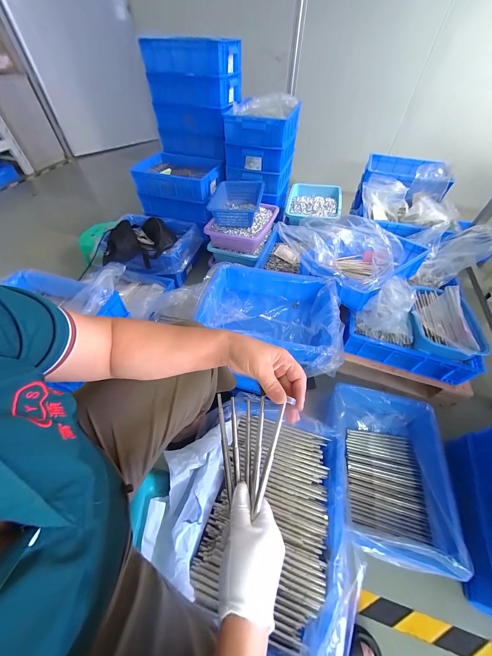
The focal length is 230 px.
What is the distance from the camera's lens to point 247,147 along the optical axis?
1.112m

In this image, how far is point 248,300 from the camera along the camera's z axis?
0.869 meters

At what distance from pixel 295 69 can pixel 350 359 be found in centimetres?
215.6

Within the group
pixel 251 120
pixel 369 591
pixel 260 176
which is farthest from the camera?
pixel 260 176

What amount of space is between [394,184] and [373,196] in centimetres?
9.4

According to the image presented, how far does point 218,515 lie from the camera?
51.9cm

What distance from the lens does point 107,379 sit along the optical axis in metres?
0.375

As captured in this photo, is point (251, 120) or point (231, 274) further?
point (251, 120)

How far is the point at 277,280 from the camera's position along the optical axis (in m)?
0.842

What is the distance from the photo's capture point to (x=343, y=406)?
2.543 ft

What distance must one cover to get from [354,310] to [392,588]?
76.6cm

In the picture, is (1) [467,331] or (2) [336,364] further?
(1) [467,331]

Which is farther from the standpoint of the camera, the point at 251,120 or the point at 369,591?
the point at 251,120

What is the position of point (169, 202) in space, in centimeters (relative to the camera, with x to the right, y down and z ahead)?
(-42.0, -68.9, 125.7)

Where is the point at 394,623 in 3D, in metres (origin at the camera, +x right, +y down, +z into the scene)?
(0.355, 0.707, 0.550)

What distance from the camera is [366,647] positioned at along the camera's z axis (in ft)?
1.630

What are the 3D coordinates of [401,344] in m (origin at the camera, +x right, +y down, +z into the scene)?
(0.528, 0.055, 0.779)

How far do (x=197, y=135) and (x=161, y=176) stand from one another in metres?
0.317

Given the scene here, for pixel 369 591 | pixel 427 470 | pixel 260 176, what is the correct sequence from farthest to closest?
1. pixel 260 176
2. pixel 427 470
3. pixel 369 591

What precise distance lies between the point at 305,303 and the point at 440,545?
2.464 feet

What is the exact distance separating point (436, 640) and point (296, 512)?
0.473m

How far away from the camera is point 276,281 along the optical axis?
33.30 inches

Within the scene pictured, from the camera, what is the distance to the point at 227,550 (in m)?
0.243
